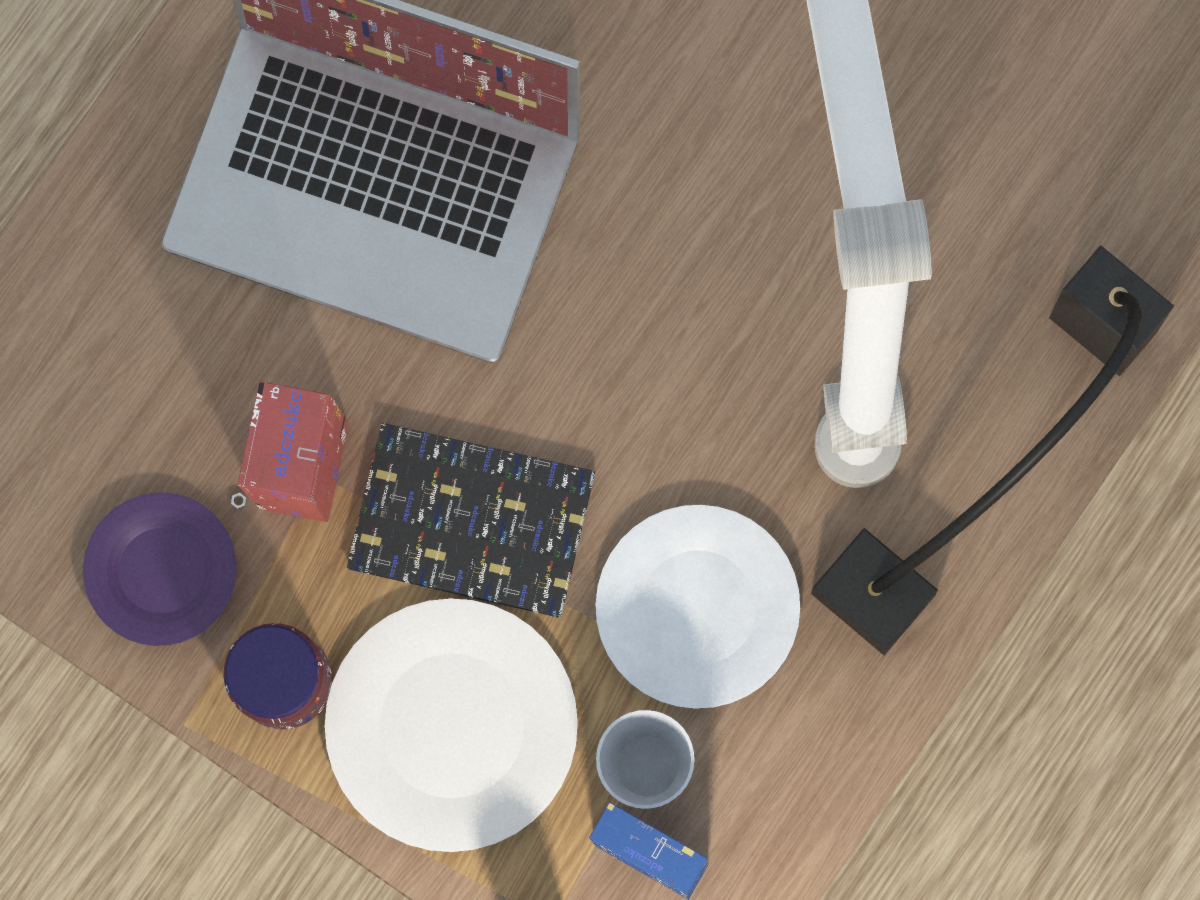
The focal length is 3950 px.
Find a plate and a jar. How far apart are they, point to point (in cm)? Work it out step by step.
Plate: at (697, 606), depth ≈ 359.2 cm
Jar: at (277, 676), depth ≈ 349.6 cm
Difference in the image plane ≈ 37.9 cm
Depth difference = 359.2 − 349.6 = 9.6 cm
Distance = √(difference in the image plane² + depth difference²) = √(37.9² + 9.6²) = 39.1 cm
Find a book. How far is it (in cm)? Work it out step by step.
Position in the image: (471, 520)
Edge pixels: (364, 495), (577, 544)
Apparent span = √((577 − 364)² + (544 − 495)²) = 219 px
Real span ≈ 20.0 cm
Depth = focal length × real span ÷ apparent span = 3950 × 20.0 ÷ 219 = 360.7 cm
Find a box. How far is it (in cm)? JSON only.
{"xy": [293, 451], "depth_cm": 345.1}
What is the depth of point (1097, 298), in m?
3.474
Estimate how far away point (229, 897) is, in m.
4.239
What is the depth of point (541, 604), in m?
3.585
